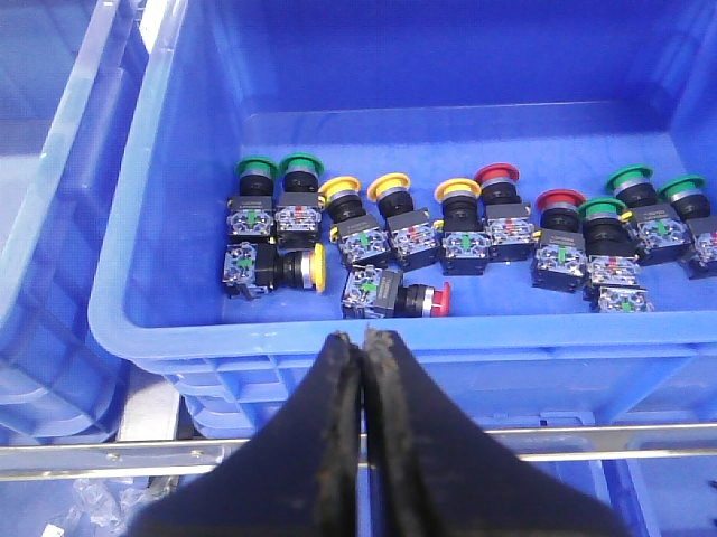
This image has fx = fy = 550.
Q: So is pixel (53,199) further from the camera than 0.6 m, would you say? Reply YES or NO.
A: NO
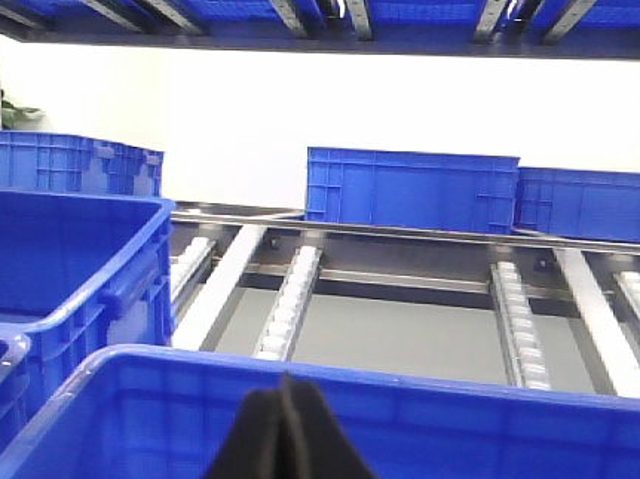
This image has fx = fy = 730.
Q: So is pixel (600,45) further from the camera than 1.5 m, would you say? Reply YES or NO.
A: YES
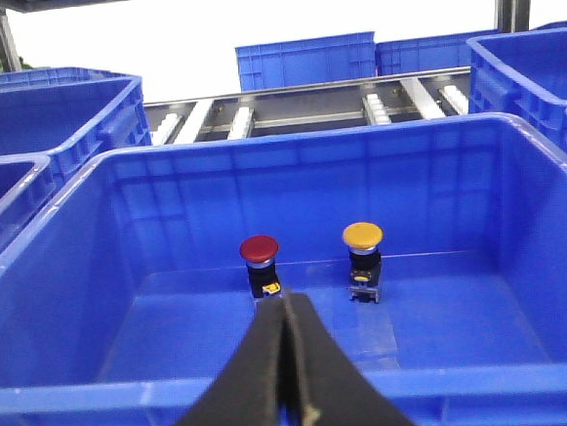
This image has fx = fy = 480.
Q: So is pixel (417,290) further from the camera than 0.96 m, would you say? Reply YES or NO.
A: NO
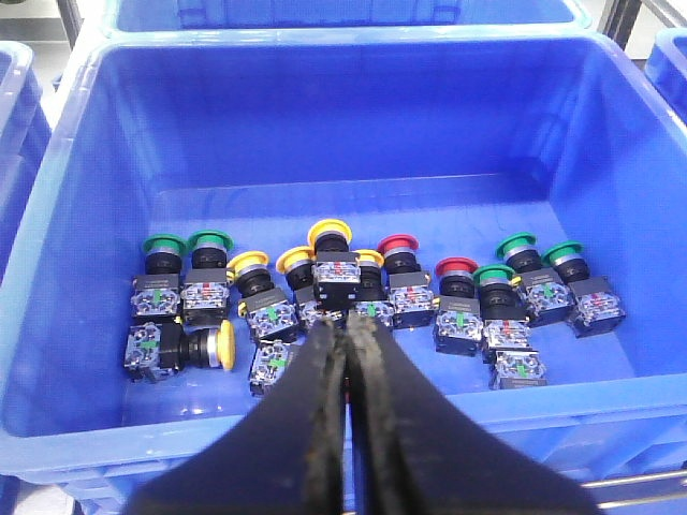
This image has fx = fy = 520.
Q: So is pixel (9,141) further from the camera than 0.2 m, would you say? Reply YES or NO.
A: YES
